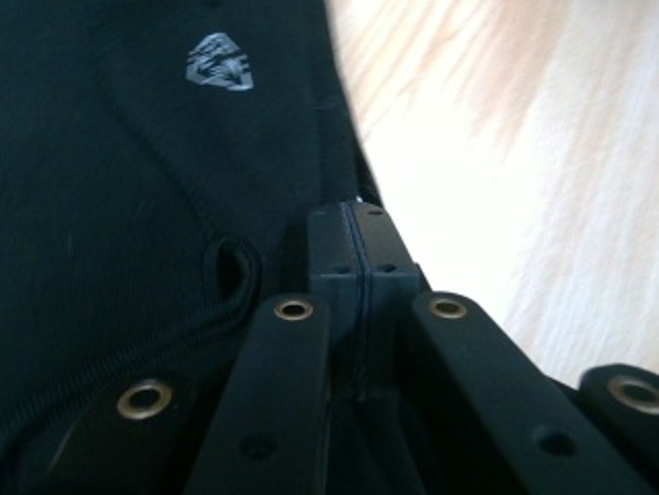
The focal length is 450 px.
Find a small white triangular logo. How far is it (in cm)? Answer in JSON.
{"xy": [219, 67], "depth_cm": 11.7}
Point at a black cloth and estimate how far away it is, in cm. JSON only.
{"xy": [120, 172], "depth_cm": 10.4}
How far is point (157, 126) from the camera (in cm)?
11.0
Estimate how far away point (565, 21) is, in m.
0.160
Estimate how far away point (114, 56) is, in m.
0.112
